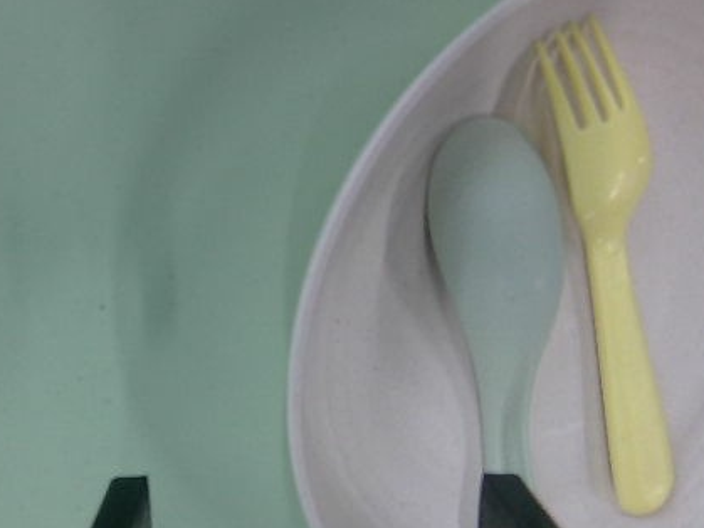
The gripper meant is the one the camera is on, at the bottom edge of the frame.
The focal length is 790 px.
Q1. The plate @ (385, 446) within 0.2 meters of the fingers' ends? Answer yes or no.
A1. Yes

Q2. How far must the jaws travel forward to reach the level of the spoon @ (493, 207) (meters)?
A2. 0.044 meters

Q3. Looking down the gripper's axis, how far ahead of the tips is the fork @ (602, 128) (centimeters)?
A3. 5.0 centimeters

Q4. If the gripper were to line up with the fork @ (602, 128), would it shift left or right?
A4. Right

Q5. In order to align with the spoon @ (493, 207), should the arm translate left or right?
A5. Right

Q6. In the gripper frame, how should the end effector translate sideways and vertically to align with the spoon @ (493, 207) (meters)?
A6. 0.044 meters right; 0.060 meters up

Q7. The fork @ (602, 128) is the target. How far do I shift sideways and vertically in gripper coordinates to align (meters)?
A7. 0.071 meters right; 0.078 meters up

